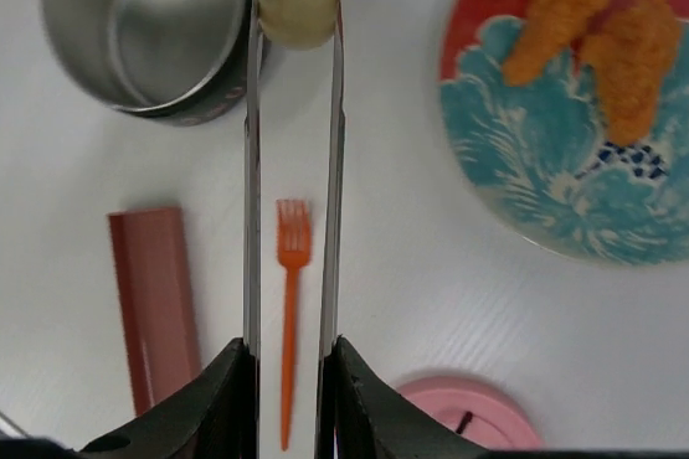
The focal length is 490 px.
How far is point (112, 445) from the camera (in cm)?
7.1
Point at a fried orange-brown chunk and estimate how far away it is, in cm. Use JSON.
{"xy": [631, 55], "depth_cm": 24.5}
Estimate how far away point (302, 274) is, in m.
0.33
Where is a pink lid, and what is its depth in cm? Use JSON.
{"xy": [468, 406], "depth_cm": 30.8}
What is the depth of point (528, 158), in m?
0.28
